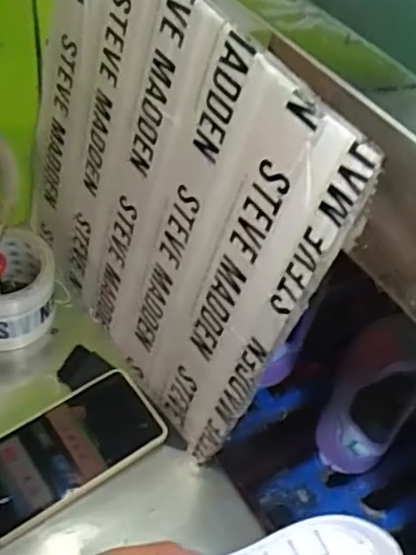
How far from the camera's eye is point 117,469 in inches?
20.42

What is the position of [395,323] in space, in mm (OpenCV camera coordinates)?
(198, 48, 686)

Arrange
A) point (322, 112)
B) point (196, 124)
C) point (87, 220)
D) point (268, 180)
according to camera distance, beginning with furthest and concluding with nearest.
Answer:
1. point (87, 220)
2. point (196, 124)
3. point (268, 180)
4. point (322, 112)

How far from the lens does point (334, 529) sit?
1.241 ft

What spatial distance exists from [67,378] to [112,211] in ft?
0.537

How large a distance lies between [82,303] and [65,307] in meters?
0.018

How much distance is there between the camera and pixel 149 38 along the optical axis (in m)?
0.444

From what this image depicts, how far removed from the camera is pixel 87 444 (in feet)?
1.745

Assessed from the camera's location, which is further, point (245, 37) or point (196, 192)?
point (196, 192)

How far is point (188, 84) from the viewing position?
0.423 m

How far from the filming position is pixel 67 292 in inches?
25.42

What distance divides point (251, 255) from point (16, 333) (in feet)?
0.903

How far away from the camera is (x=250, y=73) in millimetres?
374

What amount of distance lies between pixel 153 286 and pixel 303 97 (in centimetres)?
22.5

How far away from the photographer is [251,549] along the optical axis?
0.366m

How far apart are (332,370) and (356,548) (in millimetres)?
297

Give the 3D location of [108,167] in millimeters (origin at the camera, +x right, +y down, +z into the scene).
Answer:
(-86, -94, 534)

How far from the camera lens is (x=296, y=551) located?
0.372 m

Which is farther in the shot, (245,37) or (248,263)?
(248,263)

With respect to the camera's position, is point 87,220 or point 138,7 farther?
point 87,220

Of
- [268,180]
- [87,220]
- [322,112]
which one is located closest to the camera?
[322,112]

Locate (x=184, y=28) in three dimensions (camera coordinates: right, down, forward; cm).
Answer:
(-1.6, -16.1, 41.0)

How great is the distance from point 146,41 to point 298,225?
0.187 m
